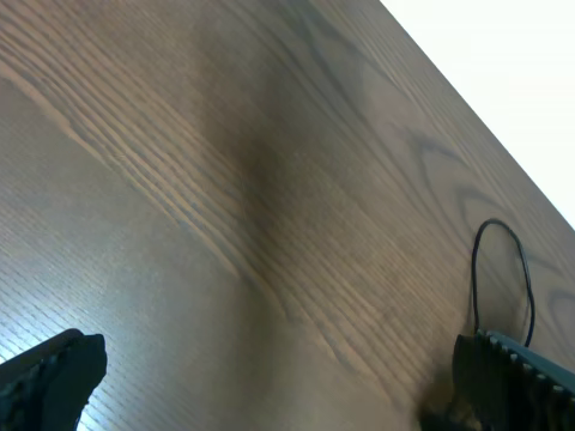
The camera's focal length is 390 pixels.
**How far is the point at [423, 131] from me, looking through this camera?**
approximately 0.468 m

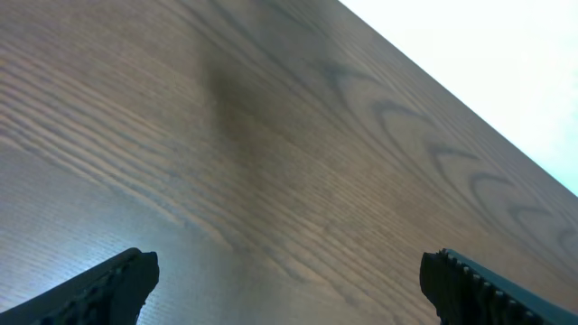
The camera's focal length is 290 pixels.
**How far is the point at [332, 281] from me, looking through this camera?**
approximately 0.366 m

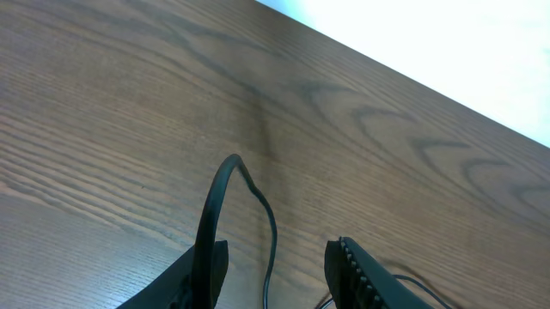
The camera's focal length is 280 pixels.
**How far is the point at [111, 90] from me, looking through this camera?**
approximately 0.337 m

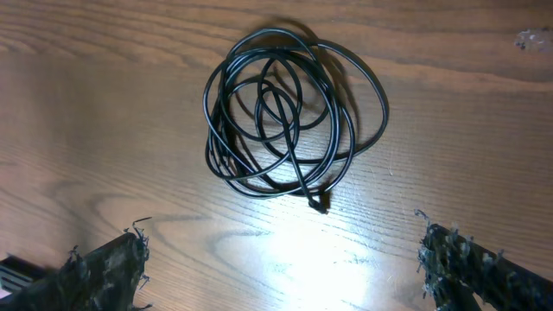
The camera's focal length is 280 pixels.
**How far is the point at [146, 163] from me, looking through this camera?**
approximately 0.370 m

